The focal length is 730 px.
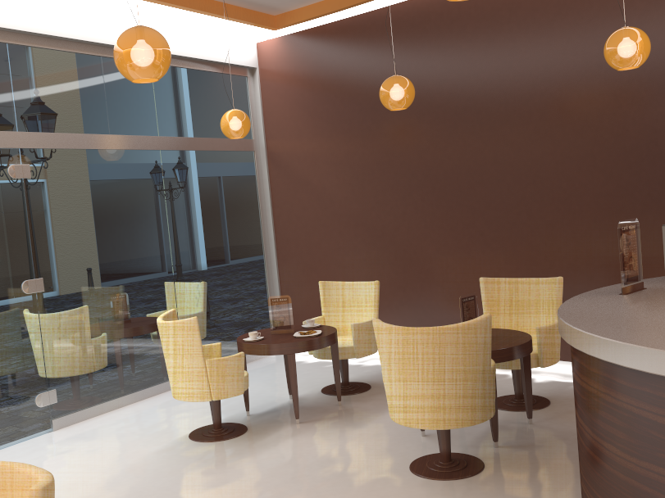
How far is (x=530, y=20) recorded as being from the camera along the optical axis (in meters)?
6.76

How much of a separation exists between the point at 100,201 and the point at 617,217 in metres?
4.69

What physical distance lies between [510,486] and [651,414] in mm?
1639

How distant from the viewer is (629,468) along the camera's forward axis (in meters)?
3.07

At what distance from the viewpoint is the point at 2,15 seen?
600 cm

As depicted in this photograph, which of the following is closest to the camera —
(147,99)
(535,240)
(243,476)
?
(243,476)

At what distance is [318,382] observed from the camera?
23.9 ft

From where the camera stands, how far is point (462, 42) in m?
7.26

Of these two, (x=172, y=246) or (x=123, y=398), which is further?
(x=172, y=246)

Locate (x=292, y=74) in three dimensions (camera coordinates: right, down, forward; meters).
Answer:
(-0.47, -2.06, 8.55)

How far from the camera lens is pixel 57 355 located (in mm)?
6398

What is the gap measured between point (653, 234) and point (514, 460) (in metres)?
2.50

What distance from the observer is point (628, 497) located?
310cm

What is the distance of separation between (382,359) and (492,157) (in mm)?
3295

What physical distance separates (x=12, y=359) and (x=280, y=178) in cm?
389

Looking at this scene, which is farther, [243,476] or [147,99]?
[147,99]

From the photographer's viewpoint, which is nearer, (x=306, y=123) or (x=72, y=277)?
(x=72, y=277)

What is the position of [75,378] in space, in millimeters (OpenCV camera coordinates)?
(-2345, 1180, 6549)

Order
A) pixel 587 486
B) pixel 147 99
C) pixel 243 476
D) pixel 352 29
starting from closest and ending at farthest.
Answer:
1. pixel 587 486
2. pixel 243 476
3. pixel 147 99
4. pixel 352 29

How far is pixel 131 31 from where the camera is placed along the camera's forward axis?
12.1ft

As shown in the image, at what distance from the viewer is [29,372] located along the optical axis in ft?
20.2

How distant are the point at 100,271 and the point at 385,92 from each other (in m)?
3.15

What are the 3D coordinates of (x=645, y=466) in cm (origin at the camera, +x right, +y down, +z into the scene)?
(126, 87, 297)
